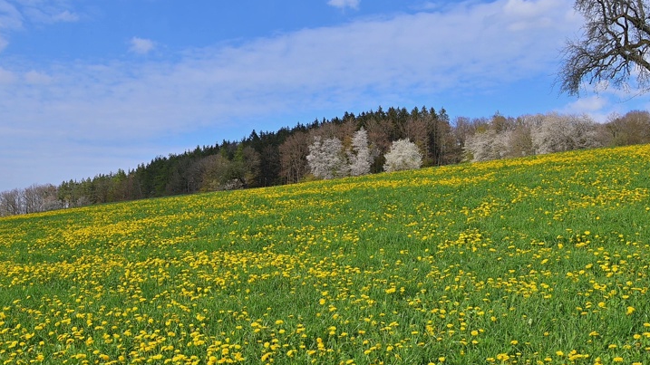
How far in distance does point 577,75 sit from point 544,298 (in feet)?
107

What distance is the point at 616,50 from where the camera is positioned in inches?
1440

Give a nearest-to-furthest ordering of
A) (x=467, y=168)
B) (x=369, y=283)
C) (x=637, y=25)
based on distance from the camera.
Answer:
(x=369, y=283), (x=467, y=168), (x=637, y=25)

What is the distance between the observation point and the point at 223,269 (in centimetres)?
1157

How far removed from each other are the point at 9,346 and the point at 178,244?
902 centimetres

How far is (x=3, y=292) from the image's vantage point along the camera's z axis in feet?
35.0

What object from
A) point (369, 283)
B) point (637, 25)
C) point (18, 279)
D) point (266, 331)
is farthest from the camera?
point (637, 25)

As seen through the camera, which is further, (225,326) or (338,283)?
(338,283)

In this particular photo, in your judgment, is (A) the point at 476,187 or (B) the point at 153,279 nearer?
(B) the point at 153,279

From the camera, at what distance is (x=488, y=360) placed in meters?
5.48

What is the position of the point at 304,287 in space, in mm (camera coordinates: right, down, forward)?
(-378, 1809, 9411)

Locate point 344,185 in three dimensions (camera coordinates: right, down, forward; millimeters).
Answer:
(918, 201, 29535)

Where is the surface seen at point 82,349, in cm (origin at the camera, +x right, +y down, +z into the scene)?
(-306, 210, 667)

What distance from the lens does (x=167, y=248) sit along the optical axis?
605 inches

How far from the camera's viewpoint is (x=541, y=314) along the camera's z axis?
696 cm

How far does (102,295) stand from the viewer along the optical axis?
9669 millimetres

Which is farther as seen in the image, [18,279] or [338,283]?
[18,279]

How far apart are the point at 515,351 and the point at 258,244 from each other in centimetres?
982

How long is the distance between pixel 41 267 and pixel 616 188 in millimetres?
16923

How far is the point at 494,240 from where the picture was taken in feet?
41.3

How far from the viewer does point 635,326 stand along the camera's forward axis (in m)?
6.42

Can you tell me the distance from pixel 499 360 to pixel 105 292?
7.23m

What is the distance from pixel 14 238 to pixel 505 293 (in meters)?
21.6
